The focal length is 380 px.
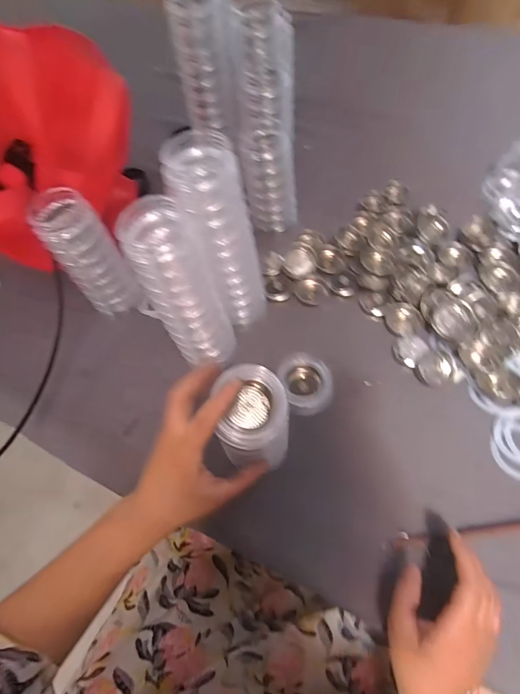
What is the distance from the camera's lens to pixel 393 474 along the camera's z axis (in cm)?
40.2

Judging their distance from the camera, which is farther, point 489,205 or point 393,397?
point 489,205

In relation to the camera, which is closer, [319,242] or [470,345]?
[470,345]

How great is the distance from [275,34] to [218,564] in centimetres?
71.7

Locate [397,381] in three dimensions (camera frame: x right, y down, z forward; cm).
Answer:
(16.6, 4.2, 45.6)

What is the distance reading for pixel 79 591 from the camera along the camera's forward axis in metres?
0.291

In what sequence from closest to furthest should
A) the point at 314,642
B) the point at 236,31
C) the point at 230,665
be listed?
1. the point at 230,665
2. the point at 314,642
3. the point at 236,31

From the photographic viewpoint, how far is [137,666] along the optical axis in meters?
0.405

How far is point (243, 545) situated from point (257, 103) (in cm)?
54.6

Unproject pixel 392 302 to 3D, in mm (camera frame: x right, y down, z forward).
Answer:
(174, -58, 492)

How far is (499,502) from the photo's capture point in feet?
1.224

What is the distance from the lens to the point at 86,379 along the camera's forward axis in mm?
482

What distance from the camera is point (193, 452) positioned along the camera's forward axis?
29.6cm

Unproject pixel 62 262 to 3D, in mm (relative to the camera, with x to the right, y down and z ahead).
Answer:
(-233, -99, 443)

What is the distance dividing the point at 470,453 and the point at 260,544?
24.0 centimetres

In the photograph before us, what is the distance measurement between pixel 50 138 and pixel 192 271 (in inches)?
10.40

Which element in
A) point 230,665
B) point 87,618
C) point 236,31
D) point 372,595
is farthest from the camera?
point 236,31

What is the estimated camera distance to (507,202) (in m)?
0.542

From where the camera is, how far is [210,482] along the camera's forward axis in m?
0.311

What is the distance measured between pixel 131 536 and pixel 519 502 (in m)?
0.365

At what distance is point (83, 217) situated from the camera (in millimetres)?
405

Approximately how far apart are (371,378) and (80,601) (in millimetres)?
363

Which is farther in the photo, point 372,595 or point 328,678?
point 328,678
